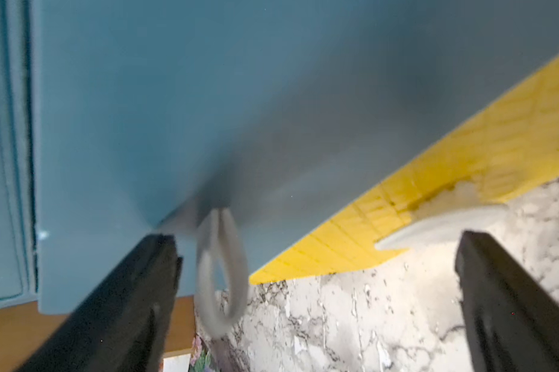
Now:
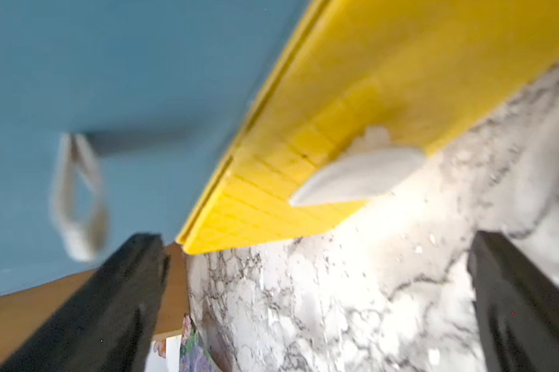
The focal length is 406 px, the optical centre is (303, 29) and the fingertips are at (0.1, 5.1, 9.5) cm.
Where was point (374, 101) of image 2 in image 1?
[479, 163]
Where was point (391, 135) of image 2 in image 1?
[477, 189]
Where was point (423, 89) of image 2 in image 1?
[520, 154]
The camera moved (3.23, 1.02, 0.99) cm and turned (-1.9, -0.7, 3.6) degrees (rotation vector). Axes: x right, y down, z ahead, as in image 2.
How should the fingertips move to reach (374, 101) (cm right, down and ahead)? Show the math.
Match in image 1: (479, 163)
Lens distortion: small
With the camera's turn undone = (479, 163) rotated by (1.9, 0.7, -3.6) degrees = (491, 138)
Disparity in x = 491 - 374 = 117 px
Pixels from centre = 491 - 303 = 188 px
Depth = (focal length * move right - pixels from centre * move ahead) / disparity = (406 * 3.23 - 188 * 0.99) / 117 = (1311.38 - 186.12) / 117 = 1125.26 / 117 = 9.6 cm
Right of the camera = (x - centre x) * depth / focal length = (374 - 303) * 9.6 / 406 = 1.7 cm
Down from the camera = (y - centre y) * depth / focal length = (101 - 29) * 9.6 / 406 = 1.7 cm
Offset = (right, down, depth) - fingertips = (1.7, 1.7, 9.6) - (0.1, 5.1, 9.5) = (1.6, -3.4, 0.1) cm
Between the fingers? no
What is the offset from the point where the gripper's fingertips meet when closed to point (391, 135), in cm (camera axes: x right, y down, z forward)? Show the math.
Match in image 1: (477, 189)
Lens distortion: small
With the camera's turn undone = (477, 189) rotated by (1.9, 0.7, -3.6) degrees = (490, 163)
Disparity in x = 490 - 391 = 99 px
Pixels from centre = 490 - 303 = 187 px
Depth = (focal length * move right - pixels from centre * move ahead) / disparity = (406 * 3.23 - 187 * 0.99) / 99 = (1311.38 - 185.13) / 99 = 1126.25 / 99 = 11.4 cm
Right of the camera: about 2.4 cm
Down from the camera: about 2.7 cm
Offset = (right, down, depth) - fingertips = (2.4, 2.7, 11.4) - (0.1, 5.1, 9.5) = (2.3, -2.4, 1.9) cm
Between the fingers? no
